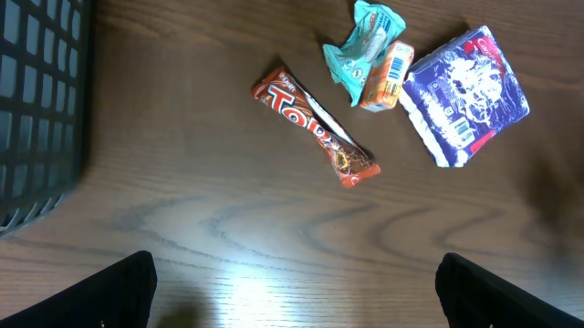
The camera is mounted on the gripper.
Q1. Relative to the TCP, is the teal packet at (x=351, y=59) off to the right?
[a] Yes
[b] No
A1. a

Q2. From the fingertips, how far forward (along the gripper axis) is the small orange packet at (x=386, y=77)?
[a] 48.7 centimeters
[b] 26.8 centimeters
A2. b

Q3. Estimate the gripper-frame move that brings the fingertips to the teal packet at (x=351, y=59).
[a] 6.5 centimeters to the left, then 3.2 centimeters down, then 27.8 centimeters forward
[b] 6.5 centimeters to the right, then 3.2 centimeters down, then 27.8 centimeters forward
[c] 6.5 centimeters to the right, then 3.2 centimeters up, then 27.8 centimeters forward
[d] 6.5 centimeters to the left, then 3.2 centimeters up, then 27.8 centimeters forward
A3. c

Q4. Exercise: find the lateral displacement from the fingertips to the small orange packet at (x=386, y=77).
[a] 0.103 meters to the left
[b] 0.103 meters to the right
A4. b

